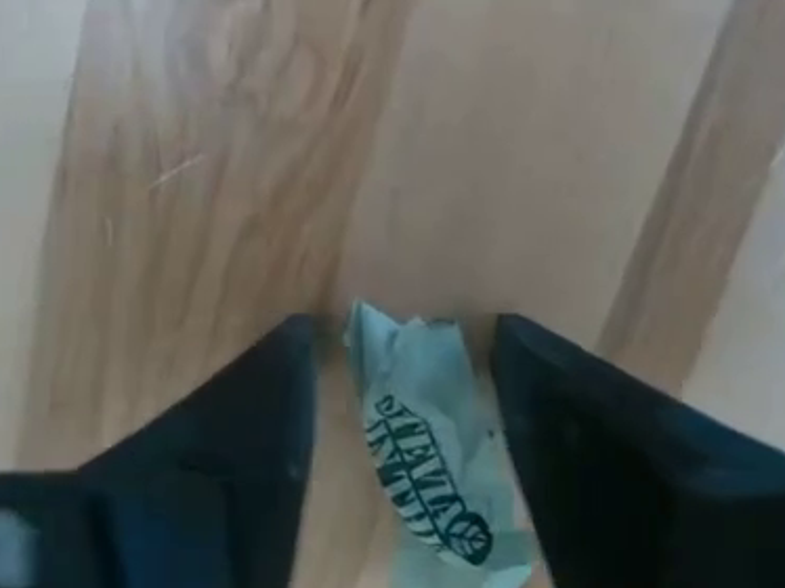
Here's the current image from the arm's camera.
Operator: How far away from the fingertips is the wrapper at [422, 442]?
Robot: 1.8 centimeters.
